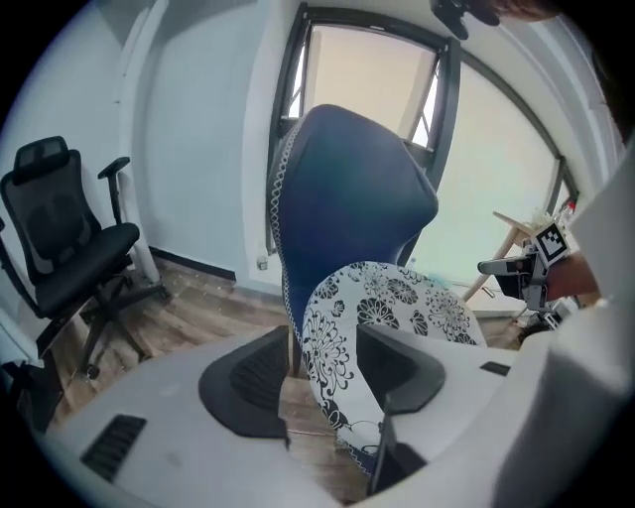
In the comparison between point (196,288) and point (247,142), the closer to the camera is point (247,142).
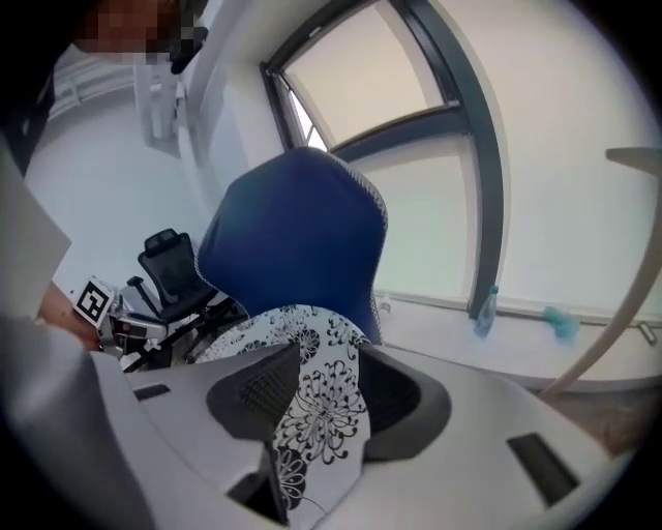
In the comparison between point (426,221) and point (432,158), the closer to the camera is point (432,158).
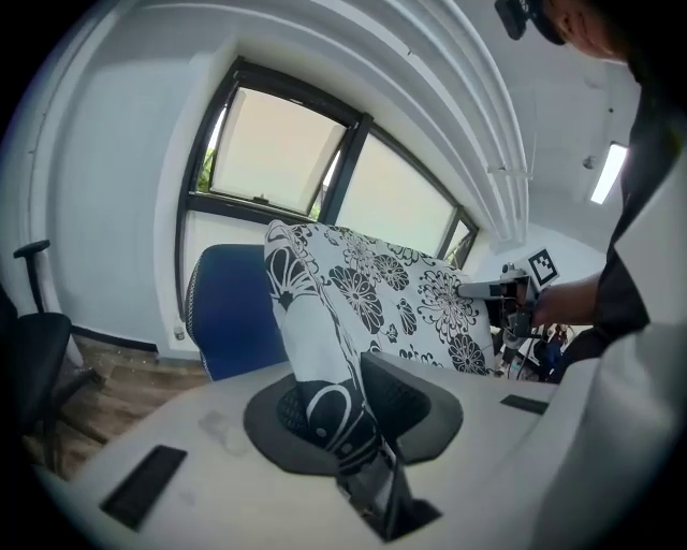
In the comparison between point (258,164) and point (388,376), the closer to the camera is point (388,376).
